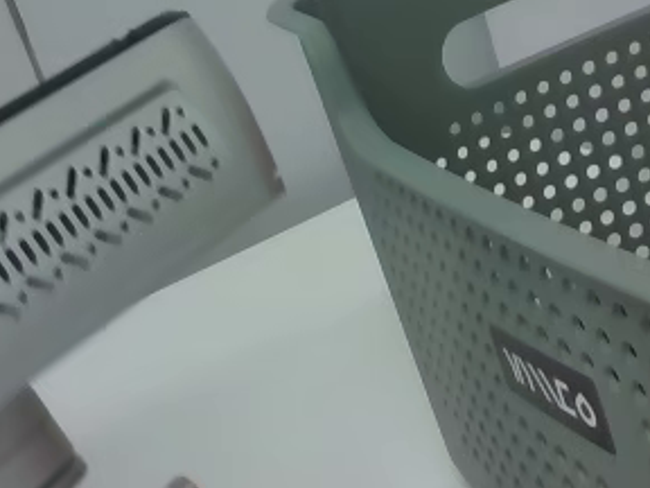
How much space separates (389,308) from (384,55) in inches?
8.01

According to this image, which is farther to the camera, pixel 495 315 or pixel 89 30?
pixel 89 30

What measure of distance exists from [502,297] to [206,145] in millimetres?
113

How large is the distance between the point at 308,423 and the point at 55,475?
0.298 meters

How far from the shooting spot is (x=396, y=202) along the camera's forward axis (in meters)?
0.431

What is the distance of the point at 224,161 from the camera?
299 millimetres

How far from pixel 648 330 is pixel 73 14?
537 millimetres

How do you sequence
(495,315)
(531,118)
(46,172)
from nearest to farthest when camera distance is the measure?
(46,172) < (495,315) < (531,118)

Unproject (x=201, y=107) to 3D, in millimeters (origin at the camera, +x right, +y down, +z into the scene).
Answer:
(-27, -30, 298)

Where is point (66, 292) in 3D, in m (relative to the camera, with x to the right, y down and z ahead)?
(-0.054, 0.010, 0.285)

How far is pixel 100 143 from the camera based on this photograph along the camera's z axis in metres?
0.287

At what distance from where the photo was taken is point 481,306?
39.4 cm

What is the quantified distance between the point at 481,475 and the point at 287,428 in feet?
0.469

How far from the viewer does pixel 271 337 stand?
69.5 cm

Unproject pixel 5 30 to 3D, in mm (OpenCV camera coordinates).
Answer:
(-181, -121, 762)

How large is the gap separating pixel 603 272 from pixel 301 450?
30.3 centimetres

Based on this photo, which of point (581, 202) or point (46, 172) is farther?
point (581, 202)

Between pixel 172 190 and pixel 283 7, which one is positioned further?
pixel 283 7

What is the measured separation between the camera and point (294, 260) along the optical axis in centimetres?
77.4

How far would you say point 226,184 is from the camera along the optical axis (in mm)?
300

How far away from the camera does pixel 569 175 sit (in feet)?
1.810

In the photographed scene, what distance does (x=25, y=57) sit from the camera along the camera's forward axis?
77.0 cm

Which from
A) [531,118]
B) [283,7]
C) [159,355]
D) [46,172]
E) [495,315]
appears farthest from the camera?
[159,355]
